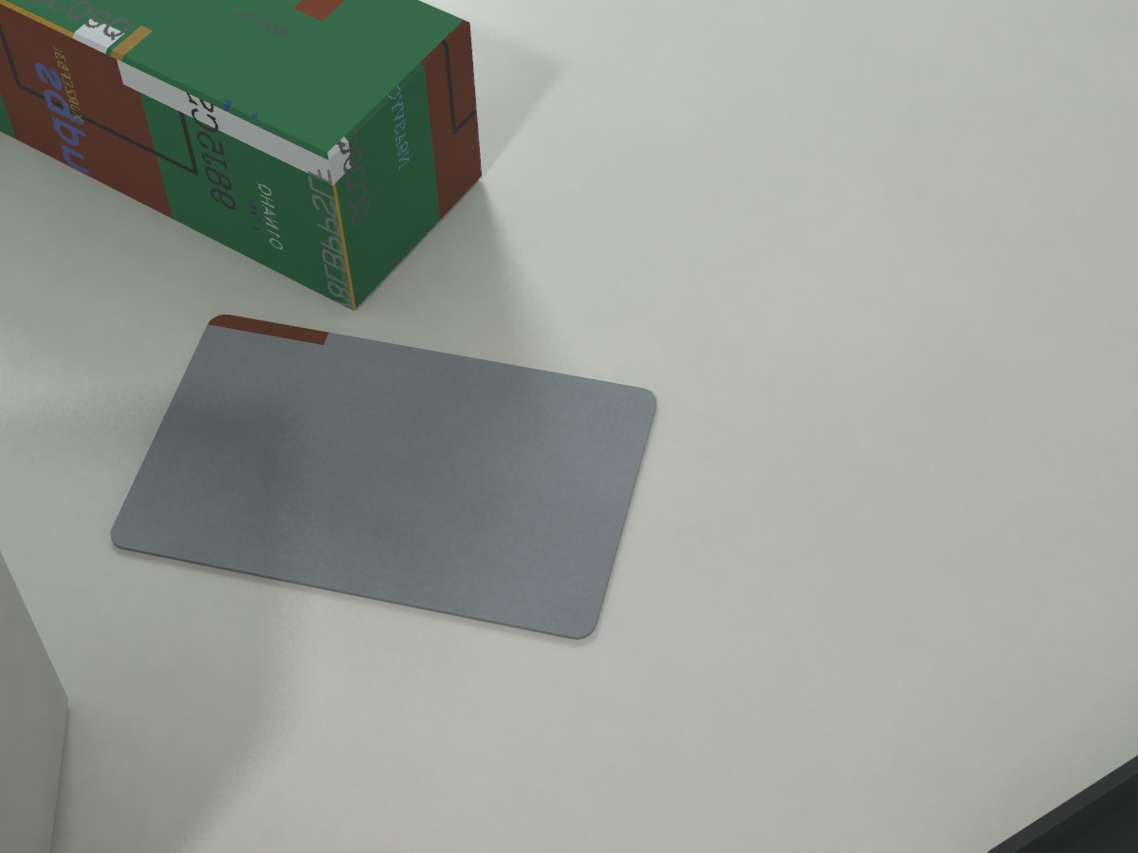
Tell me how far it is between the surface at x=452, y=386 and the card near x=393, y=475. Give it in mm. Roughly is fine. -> Around 22 millimetres.
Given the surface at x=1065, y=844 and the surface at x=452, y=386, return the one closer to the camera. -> That would be the surface at x=1065, y=844.
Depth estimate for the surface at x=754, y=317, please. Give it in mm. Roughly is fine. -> About 358 millimetres.
